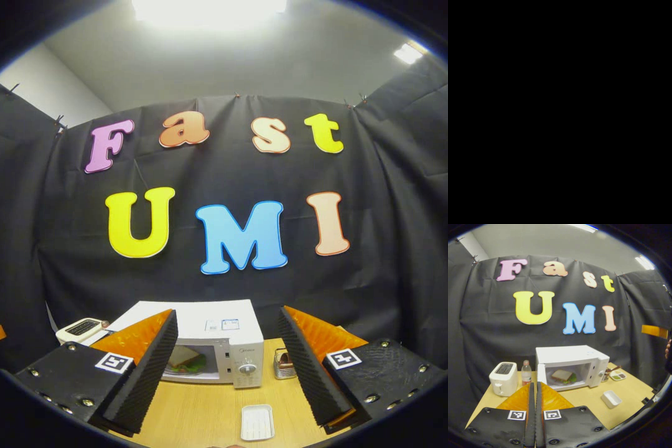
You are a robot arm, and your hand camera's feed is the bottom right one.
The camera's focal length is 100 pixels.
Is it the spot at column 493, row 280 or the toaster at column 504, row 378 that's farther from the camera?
The spot at column 493, row 280, I'd say.
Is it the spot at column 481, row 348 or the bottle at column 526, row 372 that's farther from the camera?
The spot at column 481, row 348, I'd say.
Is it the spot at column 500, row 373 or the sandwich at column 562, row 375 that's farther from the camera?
The sandwich at column 562, row 375, I'd say.
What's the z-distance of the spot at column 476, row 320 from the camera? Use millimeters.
Close to 586 millimeters.
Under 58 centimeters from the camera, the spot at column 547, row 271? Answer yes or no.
No
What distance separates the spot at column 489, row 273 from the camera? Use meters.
0.581 meters.
